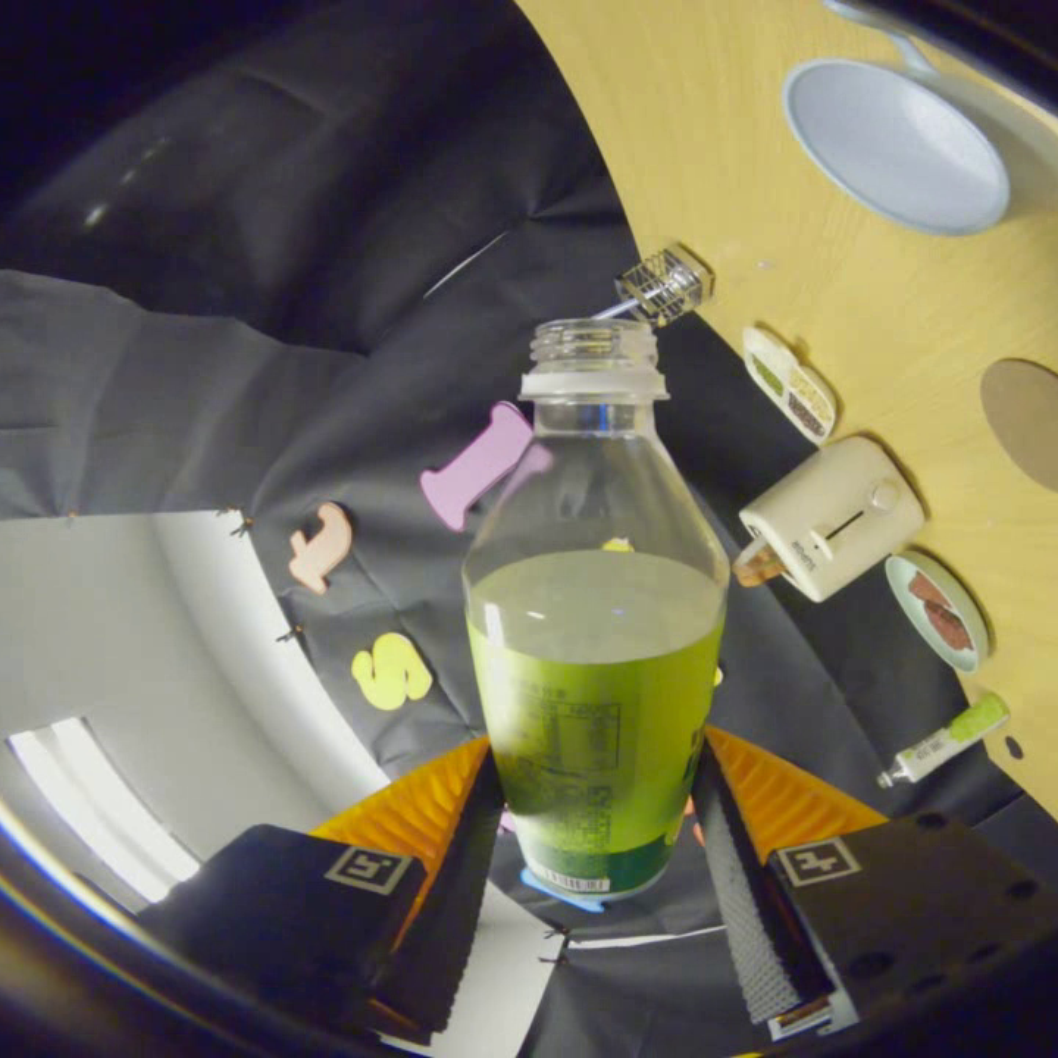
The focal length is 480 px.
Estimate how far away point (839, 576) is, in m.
0.431
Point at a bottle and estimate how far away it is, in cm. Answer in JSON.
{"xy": [597, 567], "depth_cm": 8.6}
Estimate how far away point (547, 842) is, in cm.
10.5
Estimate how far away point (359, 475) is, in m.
0.949
